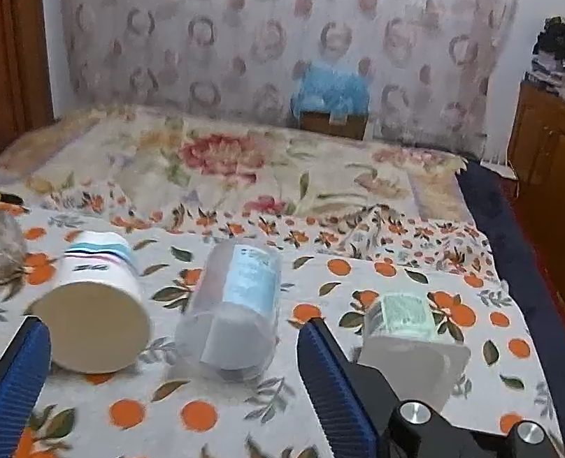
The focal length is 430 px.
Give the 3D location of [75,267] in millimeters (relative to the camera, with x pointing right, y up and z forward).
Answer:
(-120, -23, 231)

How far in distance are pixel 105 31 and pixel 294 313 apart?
216.4cm

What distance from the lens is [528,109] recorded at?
6.063 feet

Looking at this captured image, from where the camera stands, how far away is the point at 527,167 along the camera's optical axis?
1.85 meters

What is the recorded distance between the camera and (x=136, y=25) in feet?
6.32

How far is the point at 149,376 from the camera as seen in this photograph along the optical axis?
246 mm

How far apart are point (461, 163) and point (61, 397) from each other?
140.5 cm

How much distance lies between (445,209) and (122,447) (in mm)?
1052

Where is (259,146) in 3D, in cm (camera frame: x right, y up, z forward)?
(-6.8, 25.0, 130.2)

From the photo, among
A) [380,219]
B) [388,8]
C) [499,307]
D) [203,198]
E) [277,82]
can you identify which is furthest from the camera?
[277,82]

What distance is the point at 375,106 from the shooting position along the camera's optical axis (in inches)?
80.38

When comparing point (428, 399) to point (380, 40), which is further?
point (380, 40)

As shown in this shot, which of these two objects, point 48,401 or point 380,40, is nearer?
point 48,401

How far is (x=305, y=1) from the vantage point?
72.55 inches

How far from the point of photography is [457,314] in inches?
12.99

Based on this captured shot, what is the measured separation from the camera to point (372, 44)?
1910 millimetres

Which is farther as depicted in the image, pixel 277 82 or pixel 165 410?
pixel 277 82

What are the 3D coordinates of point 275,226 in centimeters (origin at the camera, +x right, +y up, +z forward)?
(-1.4, 0.5, 93.7)

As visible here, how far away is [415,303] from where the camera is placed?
0.859 ft

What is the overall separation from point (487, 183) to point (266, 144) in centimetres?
72.3

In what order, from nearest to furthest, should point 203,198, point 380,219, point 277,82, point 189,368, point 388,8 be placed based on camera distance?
point 189,368 < point 380,219 < point 203,198 < point 388,8 < point 277,82

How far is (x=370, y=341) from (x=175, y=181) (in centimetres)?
92.6

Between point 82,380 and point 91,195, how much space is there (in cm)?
73.1
